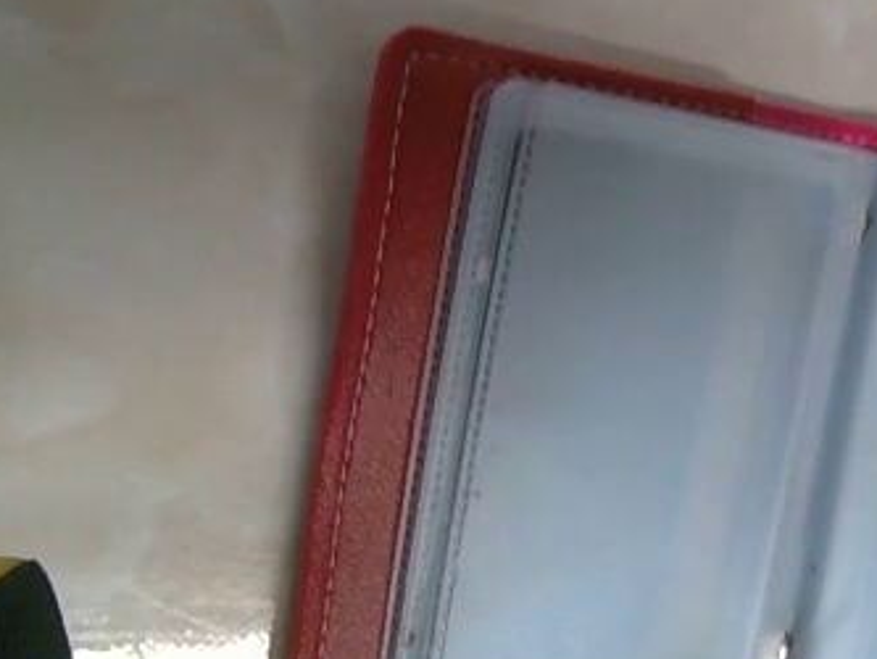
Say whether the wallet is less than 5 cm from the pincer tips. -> No
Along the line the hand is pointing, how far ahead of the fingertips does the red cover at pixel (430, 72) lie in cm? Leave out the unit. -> 5.8
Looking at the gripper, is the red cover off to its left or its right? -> left
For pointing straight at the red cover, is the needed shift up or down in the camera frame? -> up
